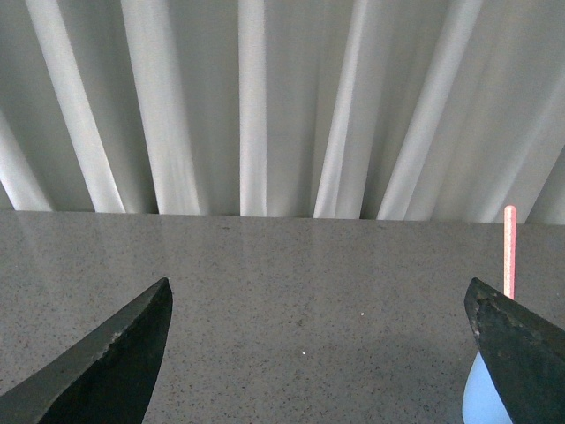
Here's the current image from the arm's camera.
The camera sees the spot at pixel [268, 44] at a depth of 0.48 metres.
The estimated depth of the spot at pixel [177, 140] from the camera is 0.57 metres.
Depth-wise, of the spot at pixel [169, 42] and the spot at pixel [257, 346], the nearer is the spot at pixel [257, 346].
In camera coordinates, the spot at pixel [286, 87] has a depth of 0.53 metres.
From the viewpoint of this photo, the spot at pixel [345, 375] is 0.39 metres away.
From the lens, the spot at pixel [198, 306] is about 0.47 metres away.
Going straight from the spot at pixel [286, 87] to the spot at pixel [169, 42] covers 0.17 metres.
